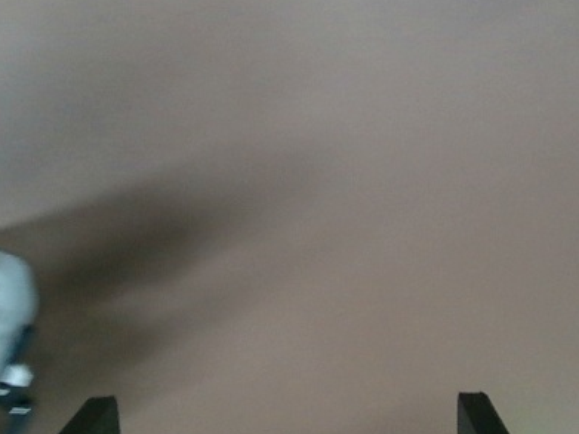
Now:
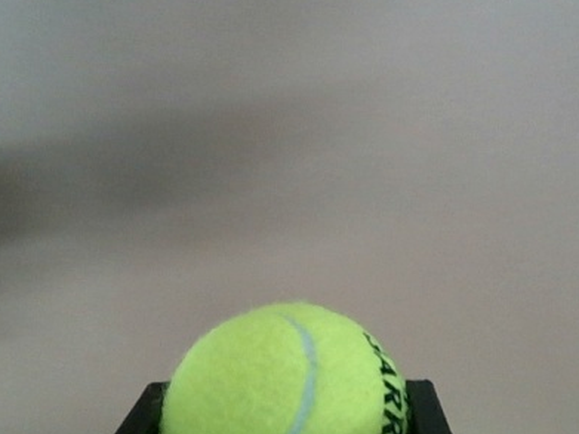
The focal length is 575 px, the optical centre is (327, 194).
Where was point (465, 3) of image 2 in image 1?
out of view
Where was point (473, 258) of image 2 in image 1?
out of view
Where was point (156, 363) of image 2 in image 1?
[336, 357]
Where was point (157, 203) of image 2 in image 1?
[312, 178]
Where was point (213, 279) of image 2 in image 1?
[380, 244]
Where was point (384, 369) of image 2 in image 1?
moved
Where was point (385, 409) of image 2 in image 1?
moved
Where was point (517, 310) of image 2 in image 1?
out of view
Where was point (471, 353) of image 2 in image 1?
out of view
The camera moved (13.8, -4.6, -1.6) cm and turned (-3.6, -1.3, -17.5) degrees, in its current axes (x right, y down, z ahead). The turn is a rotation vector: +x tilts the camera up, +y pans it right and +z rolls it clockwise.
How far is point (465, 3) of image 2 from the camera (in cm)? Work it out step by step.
Same point in image 1: out of view, so can't triangulate
Estimated depth ≈ 36.7 cm
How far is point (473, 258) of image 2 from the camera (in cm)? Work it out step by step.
Same point in image 1: out of view, so can't triangulate
Estimated depth ≈ 46.4 cm
